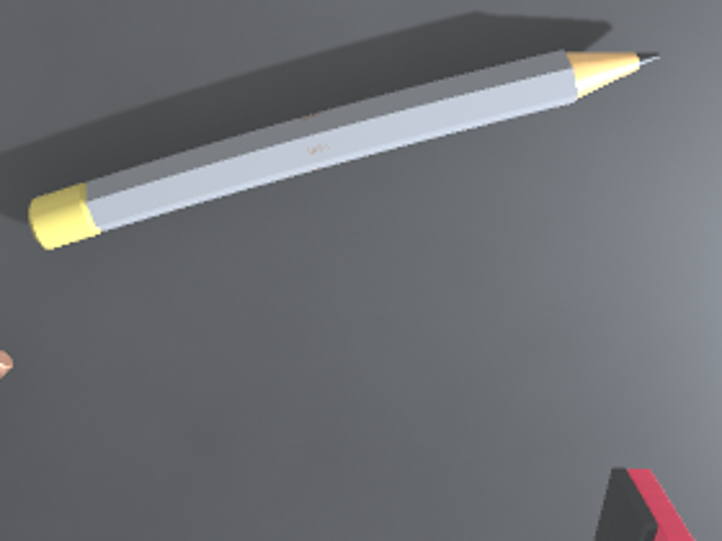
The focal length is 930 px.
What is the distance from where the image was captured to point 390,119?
17.3 cm

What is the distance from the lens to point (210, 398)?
20.7 centimetres

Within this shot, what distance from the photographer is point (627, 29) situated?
7.05 inches

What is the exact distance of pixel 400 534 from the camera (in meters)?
0.226

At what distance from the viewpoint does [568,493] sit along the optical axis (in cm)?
22.4

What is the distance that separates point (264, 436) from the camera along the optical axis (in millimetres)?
212

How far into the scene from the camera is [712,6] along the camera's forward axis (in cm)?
17.8

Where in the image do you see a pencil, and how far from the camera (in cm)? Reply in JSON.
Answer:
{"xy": [326, 140], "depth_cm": 17.4}

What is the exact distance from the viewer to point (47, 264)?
191 millimetres
